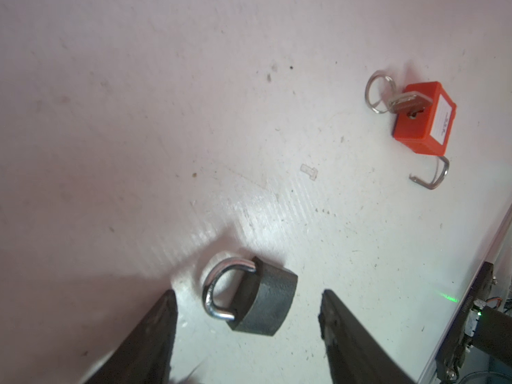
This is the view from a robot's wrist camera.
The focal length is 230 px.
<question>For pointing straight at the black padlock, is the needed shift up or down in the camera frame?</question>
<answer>down</answer>
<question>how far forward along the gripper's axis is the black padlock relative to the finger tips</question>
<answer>~0.9 cm</answer>
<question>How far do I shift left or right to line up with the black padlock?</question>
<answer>0.5 cm to the right</answer>
